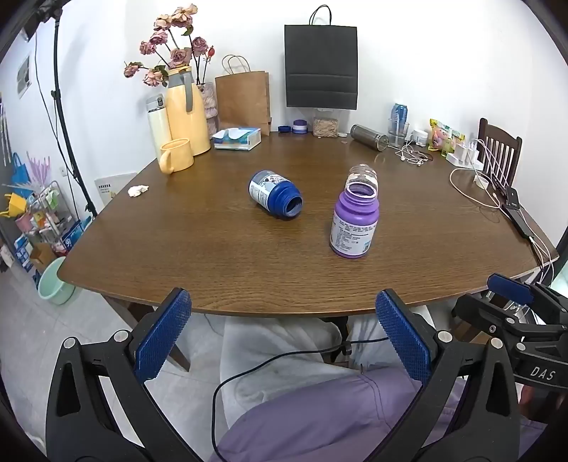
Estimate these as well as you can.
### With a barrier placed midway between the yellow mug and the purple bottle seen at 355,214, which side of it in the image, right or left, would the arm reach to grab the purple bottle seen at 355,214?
right

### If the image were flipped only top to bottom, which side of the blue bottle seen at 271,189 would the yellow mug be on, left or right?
left

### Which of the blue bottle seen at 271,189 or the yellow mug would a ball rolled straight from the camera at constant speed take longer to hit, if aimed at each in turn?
the yellow mug

